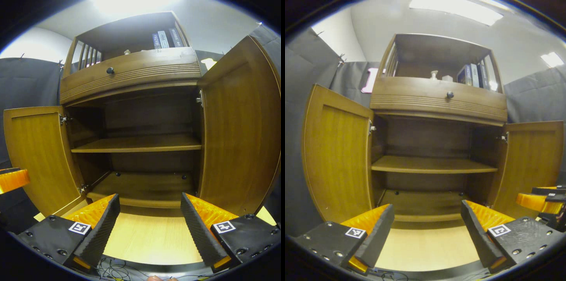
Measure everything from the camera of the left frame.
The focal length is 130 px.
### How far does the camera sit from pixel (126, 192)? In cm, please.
57.7 centimeters

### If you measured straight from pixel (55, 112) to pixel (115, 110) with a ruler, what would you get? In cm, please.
38.9 centimeters

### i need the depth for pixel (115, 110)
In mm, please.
744 millimeters

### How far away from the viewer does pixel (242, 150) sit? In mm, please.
139 millimeters

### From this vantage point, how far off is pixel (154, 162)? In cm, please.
75.7 centimeters

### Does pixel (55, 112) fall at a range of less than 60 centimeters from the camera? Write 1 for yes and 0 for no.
1

